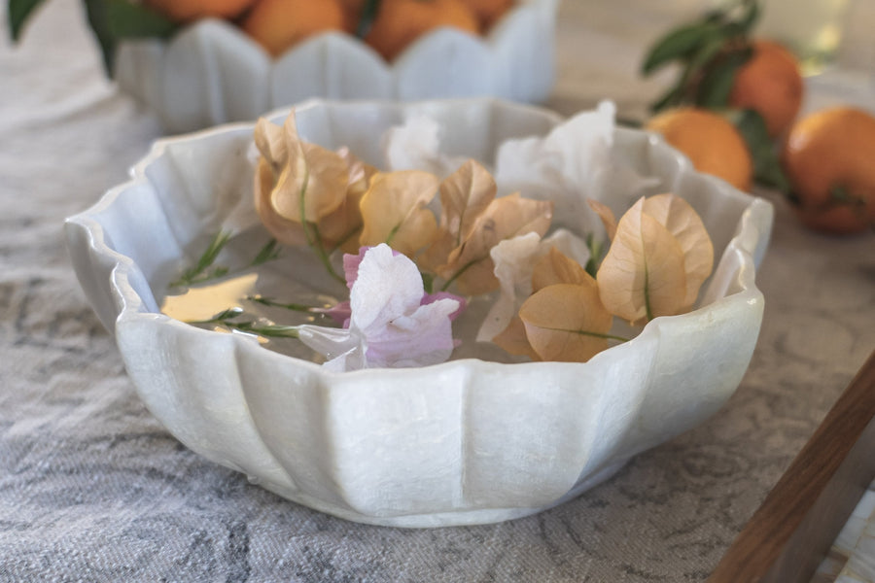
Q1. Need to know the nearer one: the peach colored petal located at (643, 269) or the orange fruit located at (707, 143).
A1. the peach colored petal

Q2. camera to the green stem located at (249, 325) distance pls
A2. 19.7 inches

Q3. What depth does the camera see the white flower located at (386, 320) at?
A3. 18.3 inches

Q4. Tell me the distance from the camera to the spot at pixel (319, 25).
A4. 29.5 inches

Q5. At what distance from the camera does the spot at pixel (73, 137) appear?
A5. 32.4 inches

